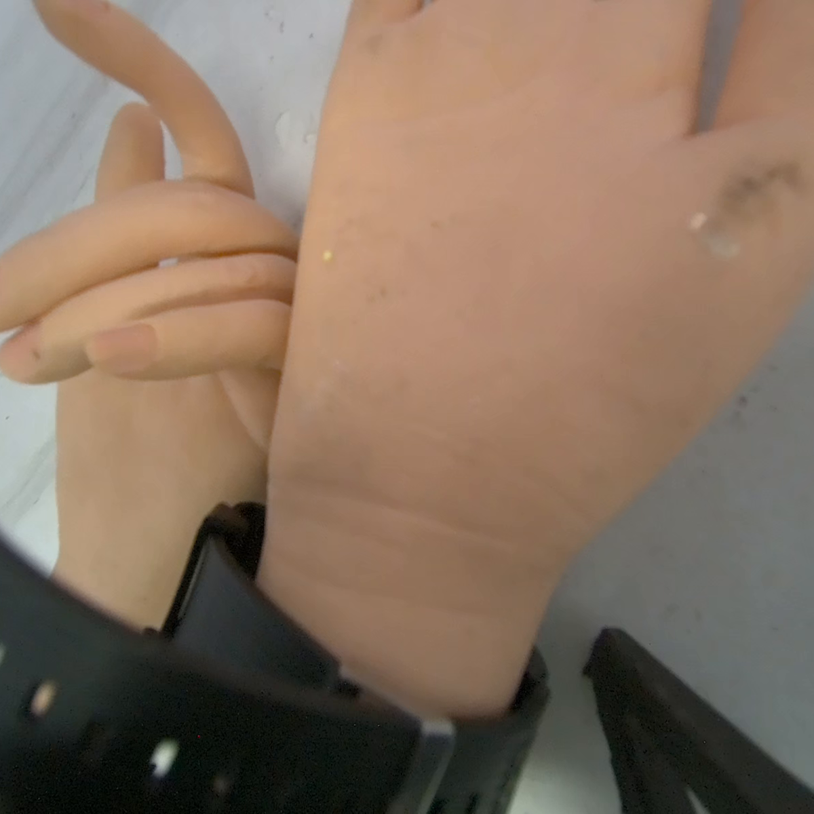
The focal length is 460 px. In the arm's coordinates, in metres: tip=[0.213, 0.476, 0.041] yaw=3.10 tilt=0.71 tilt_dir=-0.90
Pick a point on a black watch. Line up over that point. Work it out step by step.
Black watch: pixel (135, 705)
Spot straight below the gripper: (426, 614)
Offset right in the image ≈ 0.005 m, after correcting for the viewing angle (in raw pixels, the point is left of the landing spot)
Offset up in the image ≈ 0.020 m, after correcting for the viewing angle (in raw pixels, the point is below the landing spot)
Image right, in the arm's axes = (cos(yaw), sin(yaw)) = (cos(3.10), sin(3.10)) = (-0.999, 0.042)
Image up, in the arm's axes = (-sin(yaw), cos(yaw)) = (-0.042, -0.999)
Move = offset right × image right + offset up × image up = 0.005 × (-0.999, 0.042) + 0.020 × (-0.042, -0.999) = (-0.006, -0.020) m
Goal = tip + move = (0.213, 0.476) + (-0.006, -0.020) = (0.207, 0.456) m
Length of the move = √((-0.006)² + (-0.020)²) = 0.021 m
Lined up before the move (within 0.02 m)? 0.021 ≥ 0.02, so no
